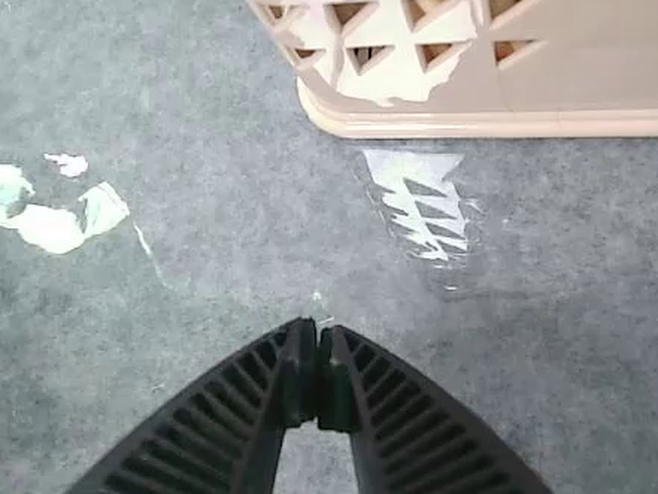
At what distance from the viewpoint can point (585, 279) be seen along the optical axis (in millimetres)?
156

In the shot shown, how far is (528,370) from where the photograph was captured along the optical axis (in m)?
0.154

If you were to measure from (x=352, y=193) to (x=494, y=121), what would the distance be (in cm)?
4.2

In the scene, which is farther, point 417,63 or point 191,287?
point 191,287

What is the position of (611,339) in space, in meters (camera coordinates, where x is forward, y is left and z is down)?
(0.151, -0.064, 0.021)

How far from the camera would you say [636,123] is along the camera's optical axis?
158 mm

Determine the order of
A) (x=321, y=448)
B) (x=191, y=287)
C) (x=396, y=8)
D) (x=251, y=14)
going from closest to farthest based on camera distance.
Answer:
(x=396, y=8) → (x=321, y=448) → (x=191, y=287) → (x=251, y=14)

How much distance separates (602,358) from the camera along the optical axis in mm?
150

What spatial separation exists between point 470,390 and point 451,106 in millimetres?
69

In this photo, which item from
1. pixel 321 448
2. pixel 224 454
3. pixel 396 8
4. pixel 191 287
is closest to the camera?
pixel 224 454

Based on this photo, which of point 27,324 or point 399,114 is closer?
point 399,114

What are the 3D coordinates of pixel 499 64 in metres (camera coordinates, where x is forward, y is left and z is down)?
(0.146, -0.038, -0.040)

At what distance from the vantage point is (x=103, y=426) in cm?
18.2

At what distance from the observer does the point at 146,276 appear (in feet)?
0.632

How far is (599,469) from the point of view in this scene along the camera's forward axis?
144mm

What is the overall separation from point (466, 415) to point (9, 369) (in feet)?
0.480

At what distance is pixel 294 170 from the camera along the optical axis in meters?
0.189

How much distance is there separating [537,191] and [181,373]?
103 millimetres

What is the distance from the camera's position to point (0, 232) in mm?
213

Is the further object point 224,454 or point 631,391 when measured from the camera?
point 631,391

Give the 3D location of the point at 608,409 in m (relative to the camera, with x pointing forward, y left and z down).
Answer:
(0.147, -0.062, 0.036)

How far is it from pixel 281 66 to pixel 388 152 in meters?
0.046

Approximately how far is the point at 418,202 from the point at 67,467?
0.114m
